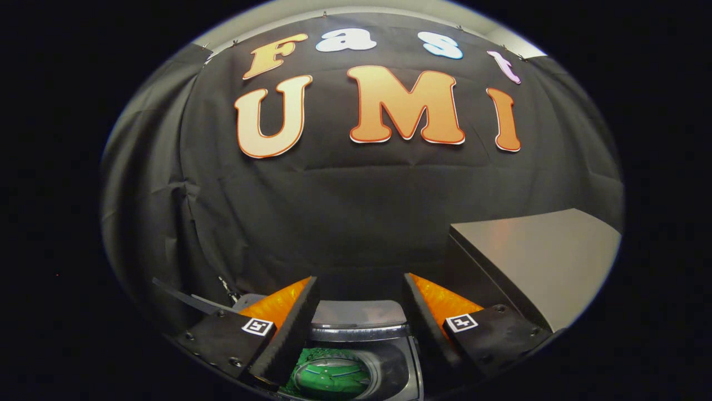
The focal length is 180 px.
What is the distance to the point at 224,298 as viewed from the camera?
630 millimetres

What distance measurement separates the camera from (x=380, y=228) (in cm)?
57.0

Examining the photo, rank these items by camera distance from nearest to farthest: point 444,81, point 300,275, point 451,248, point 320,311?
point 451,248, point 320,311, point 444,81, point 300,275

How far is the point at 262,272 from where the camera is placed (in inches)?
26.39

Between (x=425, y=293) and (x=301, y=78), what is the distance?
71.0 cm

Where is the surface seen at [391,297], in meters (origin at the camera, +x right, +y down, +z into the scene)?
(0.125, 0.418, 0.657)

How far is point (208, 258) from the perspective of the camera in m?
0.569

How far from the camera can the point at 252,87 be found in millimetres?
451

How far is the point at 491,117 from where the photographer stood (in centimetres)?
44.2

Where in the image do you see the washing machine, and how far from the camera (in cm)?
(362, 314), 30.1 cm

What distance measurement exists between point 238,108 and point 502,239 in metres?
0.850

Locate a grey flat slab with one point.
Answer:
(534,250)

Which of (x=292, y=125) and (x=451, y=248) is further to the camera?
(x=292, y=125)

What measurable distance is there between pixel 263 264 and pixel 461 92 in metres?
1.071

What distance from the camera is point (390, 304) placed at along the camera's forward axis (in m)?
0.325

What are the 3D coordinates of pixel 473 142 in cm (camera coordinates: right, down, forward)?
(36.8, -24.3, 47.6)

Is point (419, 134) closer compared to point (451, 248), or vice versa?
point (451, 248)

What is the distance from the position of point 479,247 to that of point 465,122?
20.61 inches

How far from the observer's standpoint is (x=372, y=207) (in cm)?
55.3
